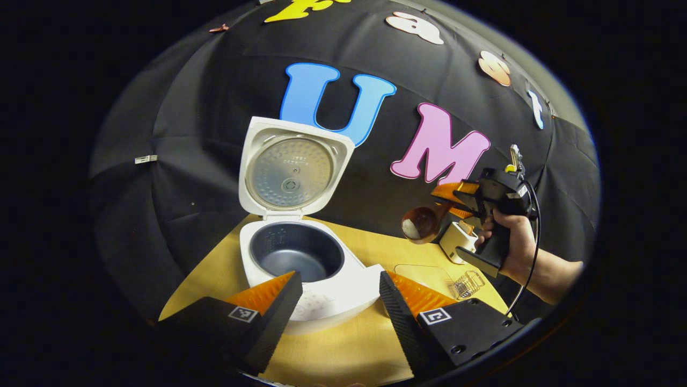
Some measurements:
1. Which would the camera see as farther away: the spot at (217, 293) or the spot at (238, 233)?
the spot at (238, 233)
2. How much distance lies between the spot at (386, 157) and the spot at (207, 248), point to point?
roughly 0.850 m
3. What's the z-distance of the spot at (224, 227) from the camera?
roughly 0.630 m
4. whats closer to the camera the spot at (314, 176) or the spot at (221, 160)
the spot at (314, 176)
